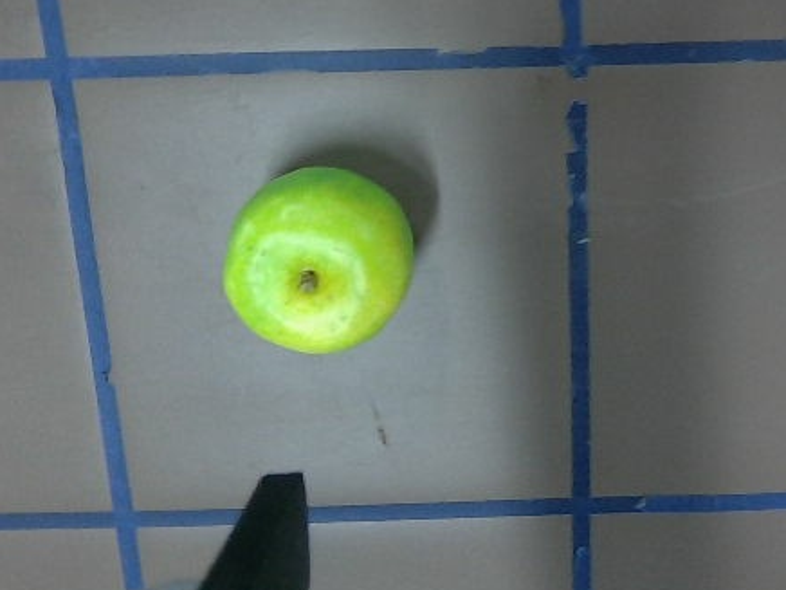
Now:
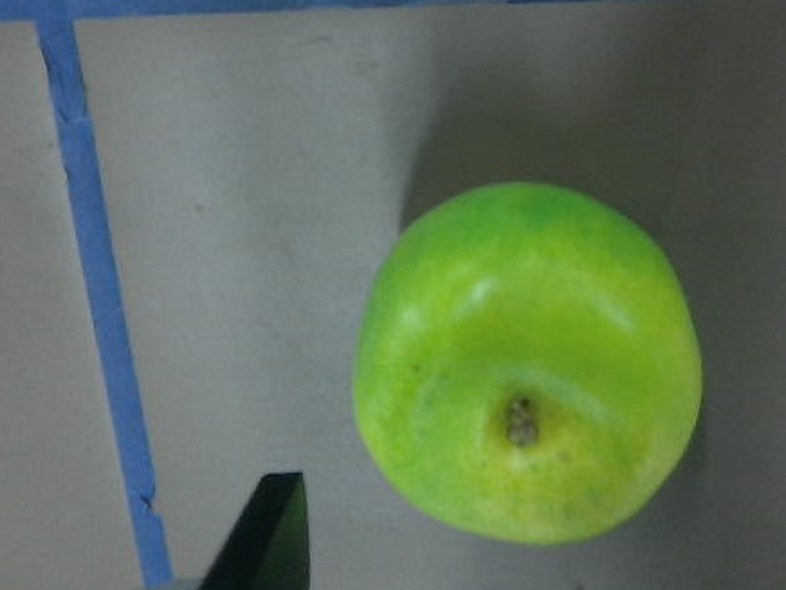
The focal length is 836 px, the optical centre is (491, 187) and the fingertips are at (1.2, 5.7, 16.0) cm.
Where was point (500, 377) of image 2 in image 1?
[294, 254]
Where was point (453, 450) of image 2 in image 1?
[271, 294]
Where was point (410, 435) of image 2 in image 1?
[247, 285]
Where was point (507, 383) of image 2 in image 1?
[298, 257]
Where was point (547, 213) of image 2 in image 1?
[324, 176]
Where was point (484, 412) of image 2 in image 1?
[287, 274]
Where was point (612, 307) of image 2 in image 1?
[351, 219]
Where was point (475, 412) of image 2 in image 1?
[282, 274]
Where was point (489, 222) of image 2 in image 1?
[294, 180]
